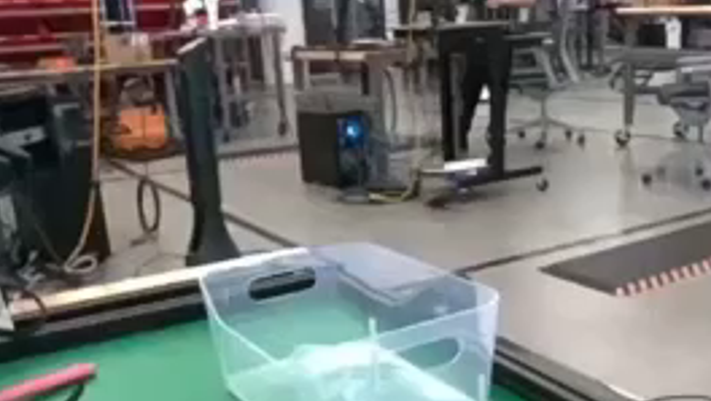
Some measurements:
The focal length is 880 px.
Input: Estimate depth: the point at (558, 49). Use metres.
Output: The point at (558, 49) sits about 5.74 meters away.
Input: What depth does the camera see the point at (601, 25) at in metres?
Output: The camera is 5.75 meters from the point at (601, 25).
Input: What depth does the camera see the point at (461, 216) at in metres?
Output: It's about 4.62 meters away.
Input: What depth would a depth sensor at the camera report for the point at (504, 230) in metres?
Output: I'd say 4.31 meters.
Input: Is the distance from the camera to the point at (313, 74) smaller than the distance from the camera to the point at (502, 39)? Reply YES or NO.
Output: NO.
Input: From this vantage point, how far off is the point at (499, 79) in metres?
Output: 5.12 meters from the camera.
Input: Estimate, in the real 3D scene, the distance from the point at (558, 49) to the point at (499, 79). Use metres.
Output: About 0.84 meters apart.
